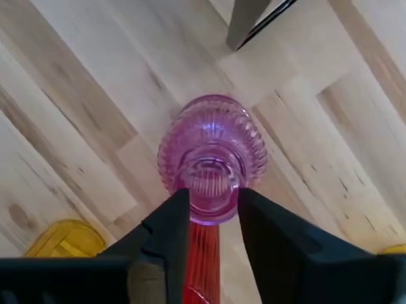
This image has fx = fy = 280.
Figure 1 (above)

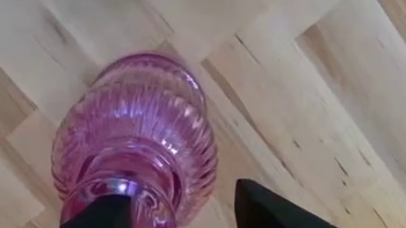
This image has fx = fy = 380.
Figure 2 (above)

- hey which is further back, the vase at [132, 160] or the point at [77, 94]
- the point at [77, 94]
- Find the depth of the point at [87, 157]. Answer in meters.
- 0.115 meters
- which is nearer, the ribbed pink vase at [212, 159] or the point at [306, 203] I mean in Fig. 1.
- the ribbed pink vase at [212, 159]
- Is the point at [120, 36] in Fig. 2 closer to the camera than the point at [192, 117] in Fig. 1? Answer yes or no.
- no
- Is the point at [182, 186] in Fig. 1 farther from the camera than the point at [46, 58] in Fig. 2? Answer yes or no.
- no
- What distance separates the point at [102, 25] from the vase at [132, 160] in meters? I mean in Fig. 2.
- 0.114 meters
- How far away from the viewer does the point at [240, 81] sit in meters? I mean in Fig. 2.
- 0.215 meters
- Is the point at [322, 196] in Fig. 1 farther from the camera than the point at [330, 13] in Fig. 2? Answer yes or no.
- yes
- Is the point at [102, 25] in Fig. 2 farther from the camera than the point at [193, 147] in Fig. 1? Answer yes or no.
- yes
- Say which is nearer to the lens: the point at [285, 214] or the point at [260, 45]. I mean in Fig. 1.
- the point at [285, 214]
